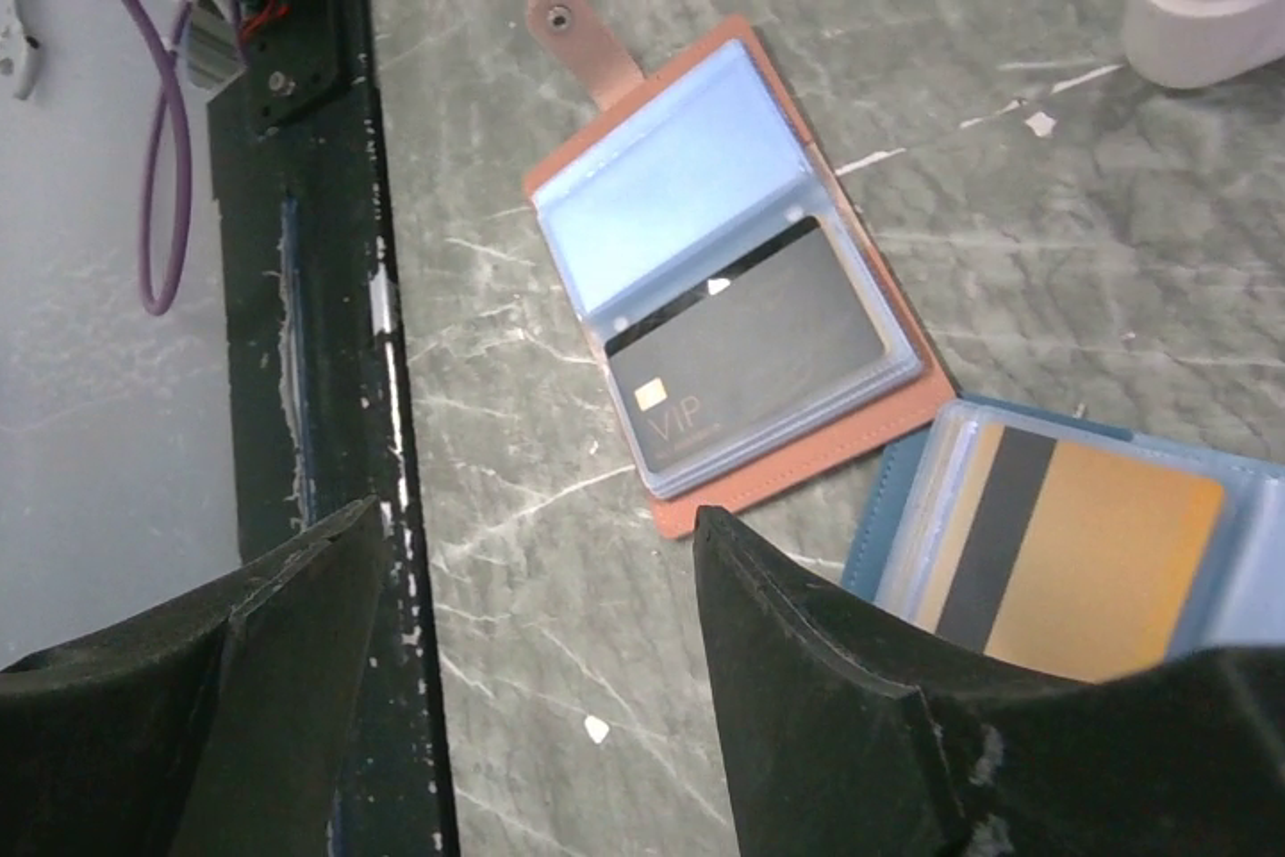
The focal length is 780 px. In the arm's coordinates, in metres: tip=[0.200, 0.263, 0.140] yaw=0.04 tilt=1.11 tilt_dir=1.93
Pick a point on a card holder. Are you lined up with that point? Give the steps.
Card holder: at (689, 177)
Where the gripper would land, going straight down: (761, 529)
Gap right in the picture ≈ -0.016 m
Gap up in the picture ≈ 0.122 m
Picture right, in the arm's axes = (cos(yaw), sin(yaw)) = (cos(0.04), sin(0.04)) = (0.999, 0.040)
Picture up, in the arm's axes = (-sin(yaw), cos(yaw)) = (-0.040, 0.999)
Move = gap right * picture right + gap up * picture up = -0.016 * (0.999, 0.040) + 0.122 * (-0.040, 0.999) = (-0.021, 0.121) m
New position = tip + move = (0.200, 0.263) + (-0.021, 0.121) = (0.179, 0.384) m
Length of the move = sqrt((-0.021)^2 + 0.121^2) = 0.123 m
Lined up (within 0.02 m)? 0.123 >= 0.02, so no
